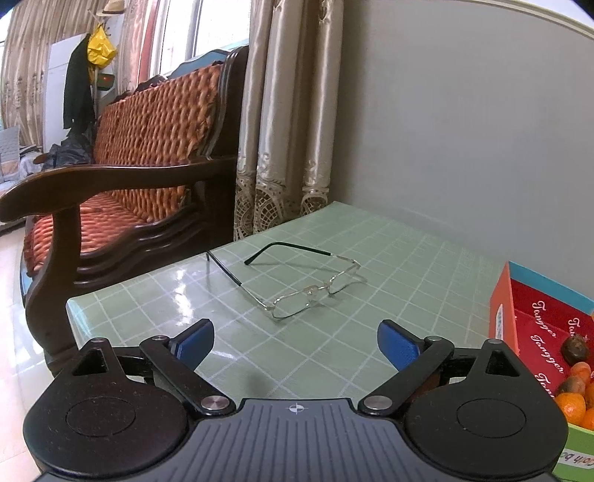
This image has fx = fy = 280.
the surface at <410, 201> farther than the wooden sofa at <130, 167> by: 10.2 cm
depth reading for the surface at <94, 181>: 40.1 cm
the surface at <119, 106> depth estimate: 116.3 cm
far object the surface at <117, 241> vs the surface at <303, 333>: The surface at <117, 241>
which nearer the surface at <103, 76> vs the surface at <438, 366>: The surface at <438, 366>
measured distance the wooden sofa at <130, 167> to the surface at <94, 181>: 8.1 cm
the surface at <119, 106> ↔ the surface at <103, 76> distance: 79.5 cm
